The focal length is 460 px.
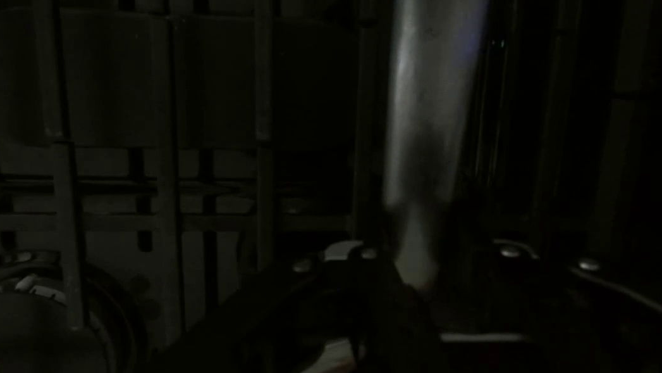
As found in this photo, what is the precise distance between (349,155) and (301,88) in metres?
0.05

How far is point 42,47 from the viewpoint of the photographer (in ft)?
0.71

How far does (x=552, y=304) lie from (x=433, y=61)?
0.233ft

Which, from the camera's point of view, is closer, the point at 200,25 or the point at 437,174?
the point at 437,174

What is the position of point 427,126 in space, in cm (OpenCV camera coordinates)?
(2.9, -1.8, 14.0)

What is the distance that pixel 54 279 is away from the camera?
298mm

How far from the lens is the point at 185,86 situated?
25.2 centimetres

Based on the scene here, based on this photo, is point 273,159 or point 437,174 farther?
point 273,159

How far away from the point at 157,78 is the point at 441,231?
0.510ft

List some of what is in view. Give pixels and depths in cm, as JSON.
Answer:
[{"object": "handle", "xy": [437, 75], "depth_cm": 13.3}]

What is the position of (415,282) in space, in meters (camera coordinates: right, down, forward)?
(0.029, 0.033, 0.161)

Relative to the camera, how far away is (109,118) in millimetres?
259

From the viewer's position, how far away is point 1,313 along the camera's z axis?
0.28 meters

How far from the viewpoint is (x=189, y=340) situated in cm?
9.3

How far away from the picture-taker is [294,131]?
25.5 cm

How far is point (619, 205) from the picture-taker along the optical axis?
0.27m

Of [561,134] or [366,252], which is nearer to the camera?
[366,252]

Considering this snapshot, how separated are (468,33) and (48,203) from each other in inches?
9.41
